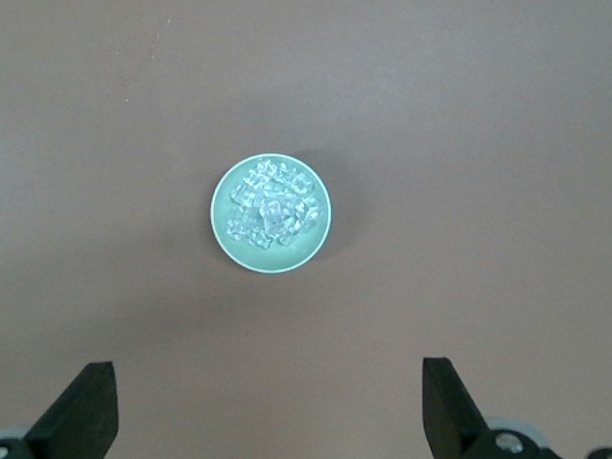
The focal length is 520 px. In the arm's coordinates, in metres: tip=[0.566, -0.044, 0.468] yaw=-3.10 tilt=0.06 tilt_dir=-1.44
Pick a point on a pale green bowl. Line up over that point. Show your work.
Pale green bowl: pixel (279, 259)
Where the gripper would land: (293, 210)
Error right in the picture ≈ -0.017 m
Error up in the picture ≈ -0.057 m
Picture right, in the arm's axes = (cos(yaw), sin(yaw)) = (cos(-3.10), sin(-3.10)) = (-0.999, -0.042)
Picture up, in the arm's axes = (-sin(yaw), cos(yaw)) = (0.042, -0.999)
Move = error right × picture right + error up × picture up = -0.017 × (-0.999, -0.042) + (-0.057) × (0.042, -0.999) = (0.015, 0.058) m
New position = tip + move = (0.566, -0.044) + (0.015, 0.058) = (0.581, 0.014) m
Distance to move = √(0.015² + 0.058²) = 0.060 m
Lined up before the move (within 0.02 m)? 0.060 ≥ 0.02, so no
